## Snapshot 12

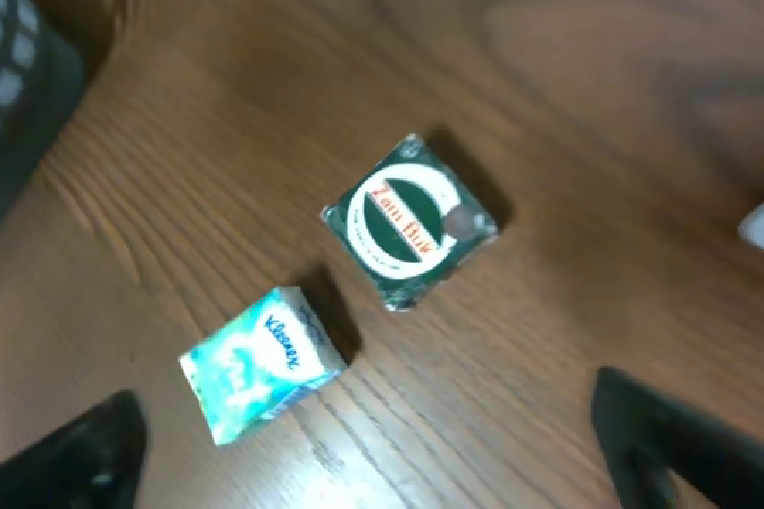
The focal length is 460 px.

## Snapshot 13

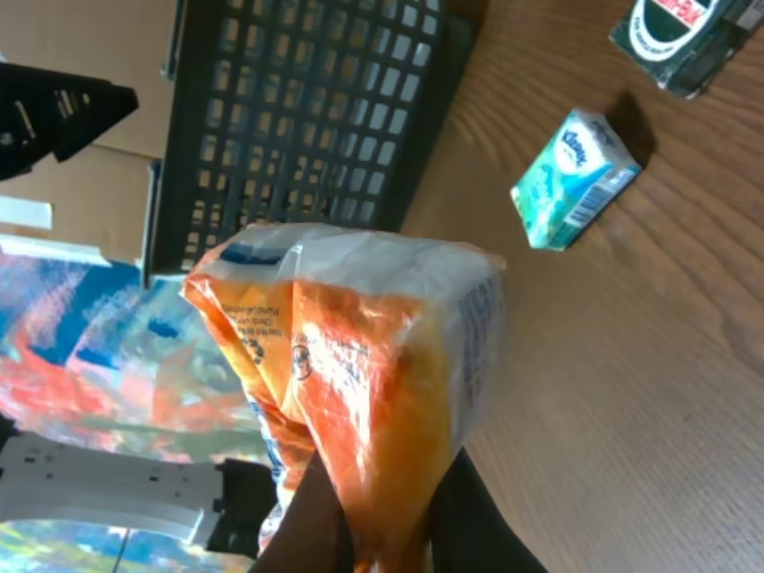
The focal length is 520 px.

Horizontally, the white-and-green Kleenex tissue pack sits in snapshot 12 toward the left.
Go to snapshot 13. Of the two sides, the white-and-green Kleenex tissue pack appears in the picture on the right.
